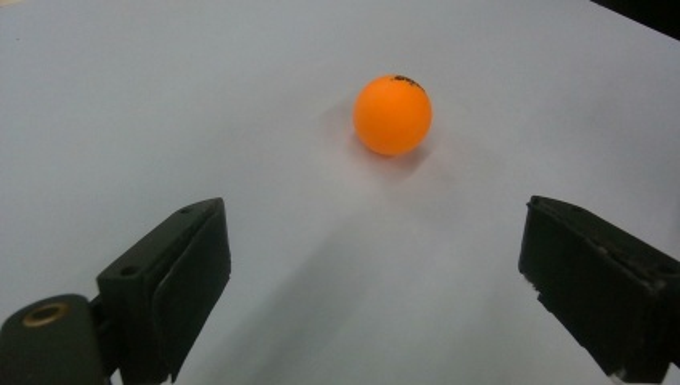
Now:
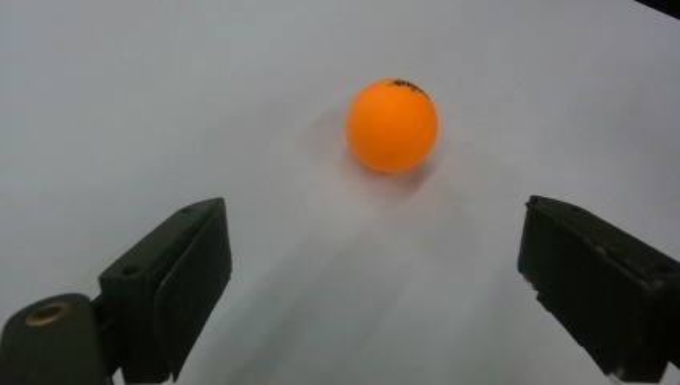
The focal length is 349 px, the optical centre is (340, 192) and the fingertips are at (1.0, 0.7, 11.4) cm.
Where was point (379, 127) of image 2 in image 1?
[383, 115]
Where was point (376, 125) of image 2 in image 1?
[380, 113]
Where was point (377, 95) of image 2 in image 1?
[381, 89]
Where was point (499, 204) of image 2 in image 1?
[486, 184]
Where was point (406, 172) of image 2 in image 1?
[406, 154]
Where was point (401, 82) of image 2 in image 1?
[401, 77]
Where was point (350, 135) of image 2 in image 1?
[357, 124]
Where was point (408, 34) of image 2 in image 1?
[406, 36]
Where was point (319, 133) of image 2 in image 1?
[329, 124]
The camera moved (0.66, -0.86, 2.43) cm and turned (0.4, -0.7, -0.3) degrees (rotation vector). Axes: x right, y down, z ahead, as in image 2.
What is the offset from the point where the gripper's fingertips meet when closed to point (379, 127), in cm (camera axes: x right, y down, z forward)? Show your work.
Same point in image 1: (383, 115)
Lens distortion: small
Corrected for the turn = (383, 115) rotated by (-0.4, 0.7, 0.3) degrees = (388, 118)
Shift in x = 388 - 379 = 9 px, too small to triangulate
Estimated depth ≈ 13.8 cm
Right of the camera = (x - centre x) · depth / focal length = (379 - 340) · 13.8 / 349 = 1.5 cm
Down from the camera = (y - centre y) · depth / focal length = (127 - 192) · 13.8 / 349 = -2.6 cm
From the fingertips = (right, down, depth) - fingertips = (1.5, -2.6, 13.8) - (1.0, 0.7, 11.4) = (0.5, -3.3, 2.4) cm
Between the fingers? no
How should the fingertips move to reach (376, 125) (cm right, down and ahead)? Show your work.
Same point in image 1: (380, 113)
Lens distortion: small
Corrected for the turn = (380, 113) rotated by (-0.4, 0.7, 0.3) degrees = (385, 116)
Shift in x = 385 - 376 = 9 px, too small to triangulate
Estimated depth ≈ 13.8 cm
Right of the camera = (x - centre x) · depth / focal length = (376 - 340) · 13.8 / 349 = 1.4 cm
Down from the camera = (y - centre y) · depth / focal length = (125 - 192) · 13.8 / 349 = -2.6 cm
From the fingertips = (right, down, depth) - fingertips = (1.4, -2.6, 13.8) - (1.0, 0.7, 11.4) = (0.4, -3.3, 2.4) cm
Between the fingers? no
